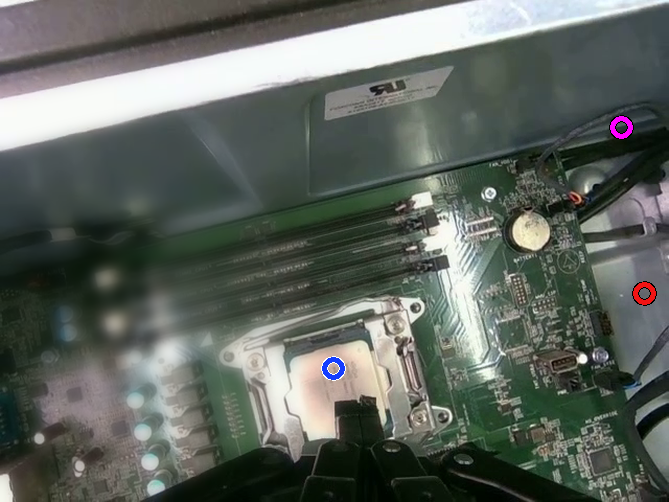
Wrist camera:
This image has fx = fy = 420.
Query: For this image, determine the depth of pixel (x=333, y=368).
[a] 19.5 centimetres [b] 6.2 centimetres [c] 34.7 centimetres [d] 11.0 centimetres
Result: [a] 19.5 centimetres
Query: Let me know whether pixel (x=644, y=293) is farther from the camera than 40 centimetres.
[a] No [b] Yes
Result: [a] No
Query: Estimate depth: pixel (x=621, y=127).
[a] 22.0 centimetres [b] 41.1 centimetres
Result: [a] 22.0 centimetres
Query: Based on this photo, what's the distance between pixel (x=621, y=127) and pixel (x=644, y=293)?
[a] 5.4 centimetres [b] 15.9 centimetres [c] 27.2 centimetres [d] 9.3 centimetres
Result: [d] 9.3 centimetres
